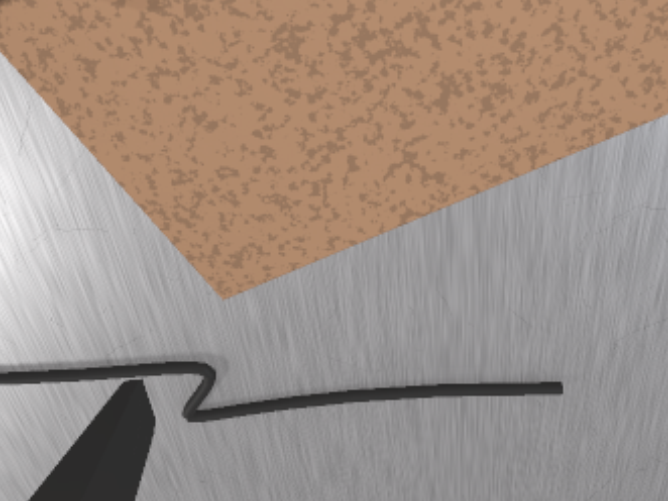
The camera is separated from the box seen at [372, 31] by 14.7cm.
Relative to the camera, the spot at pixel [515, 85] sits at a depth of 15.2cm.
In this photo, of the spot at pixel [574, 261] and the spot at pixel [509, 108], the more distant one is the spot at pixel [574, 261].
